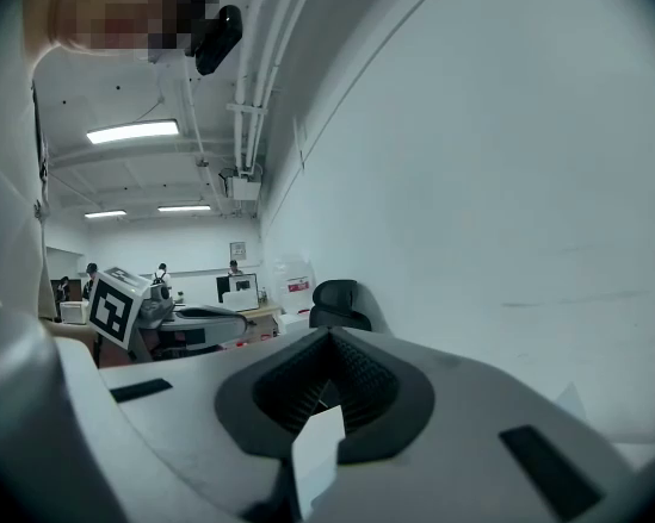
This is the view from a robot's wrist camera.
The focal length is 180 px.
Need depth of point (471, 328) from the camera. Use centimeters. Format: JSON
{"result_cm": 42.0}
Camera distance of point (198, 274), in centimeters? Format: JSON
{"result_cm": 502.9}
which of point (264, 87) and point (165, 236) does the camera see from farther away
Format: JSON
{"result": "point (165, 236)"}
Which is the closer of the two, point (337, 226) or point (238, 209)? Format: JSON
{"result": "point (337, 226)"}
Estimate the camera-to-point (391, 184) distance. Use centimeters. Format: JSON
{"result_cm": 62.8}
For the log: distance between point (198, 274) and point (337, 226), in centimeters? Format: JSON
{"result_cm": 574.7}
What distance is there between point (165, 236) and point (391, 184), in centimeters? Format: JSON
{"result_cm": 650.2}
